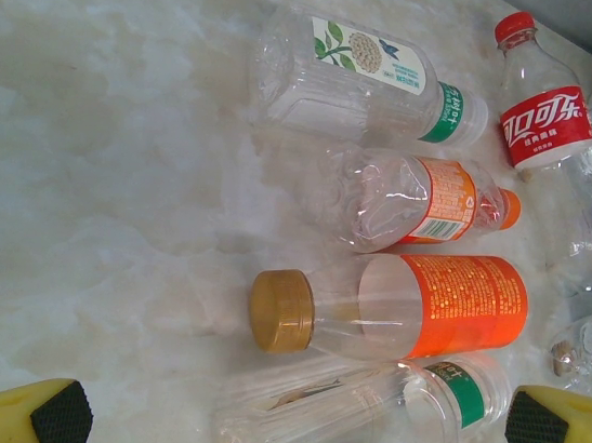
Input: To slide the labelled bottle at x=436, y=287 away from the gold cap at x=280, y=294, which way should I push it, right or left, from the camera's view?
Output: right
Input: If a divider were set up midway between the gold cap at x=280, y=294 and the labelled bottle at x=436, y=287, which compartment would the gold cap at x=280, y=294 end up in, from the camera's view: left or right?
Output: left
